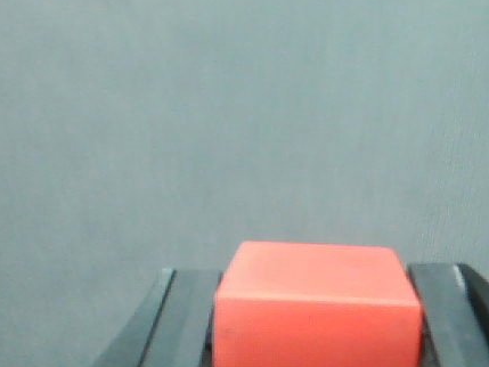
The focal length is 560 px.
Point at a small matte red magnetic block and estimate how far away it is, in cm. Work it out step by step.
Position in the image: (319, 320)
Endpoints: (213, 342), (418, 342)
Size in the image = 418 - 213 = 205 px
Physical size ≈ 3.3 cm
Depth = focal length × physical size / size in the image = 560 × 3.3 / 205 = 9.0 cm
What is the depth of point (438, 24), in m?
0.62
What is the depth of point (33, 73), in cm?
55.8
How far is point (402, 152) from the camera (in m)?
0.48
